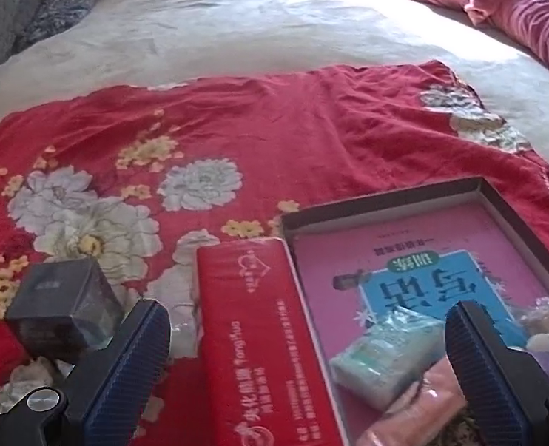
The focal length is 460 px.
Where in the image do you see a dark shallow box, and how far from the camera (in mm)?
[430,240], 423 mm

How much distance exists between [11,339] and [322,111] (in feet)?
1.649

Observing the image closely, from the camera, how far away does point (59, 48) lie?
3.568ft

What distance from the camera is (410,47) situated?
840 mm

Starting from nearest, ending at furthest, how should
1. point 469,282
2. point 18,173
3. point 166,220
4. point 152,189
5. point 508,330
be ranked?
point 508,330 < point 469,282 < point 166,220 < point 152,189 < point 18,173

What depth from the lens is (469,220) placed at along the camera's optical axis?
0.436 metres

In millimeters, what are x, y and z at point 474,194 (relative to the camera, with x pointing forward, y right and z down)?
(453, 212, -28)

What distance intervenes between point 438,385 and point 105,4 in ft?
5.501

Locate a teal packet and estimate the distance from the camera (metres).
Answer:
(380, 356), 0.298 metres

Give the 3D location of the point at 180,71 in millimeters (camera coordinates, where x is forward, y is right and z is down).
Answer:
(841, -187, -290)

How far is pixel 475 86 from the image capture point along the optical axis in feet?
2.266

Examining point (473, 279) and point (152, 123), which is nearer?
point (473, 279)

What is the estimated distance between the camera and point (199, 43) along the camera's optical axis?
971 millimetres

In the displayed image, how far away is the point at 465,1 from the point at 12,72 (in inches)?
44.69

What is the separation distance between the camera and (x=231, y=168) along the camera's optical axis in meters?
0.566

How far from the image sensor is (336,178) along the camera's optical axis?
1.703 ft

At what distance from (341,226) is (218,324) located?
0.663 feet

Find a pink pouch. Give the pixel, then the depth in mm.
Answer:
[406,427], 250 mm

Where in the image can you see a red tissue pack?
(268,359)

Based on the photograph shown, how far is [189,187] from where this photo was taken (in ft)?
1.786

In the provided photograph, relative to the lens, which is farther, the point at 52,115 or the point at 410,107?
the point at 52,115
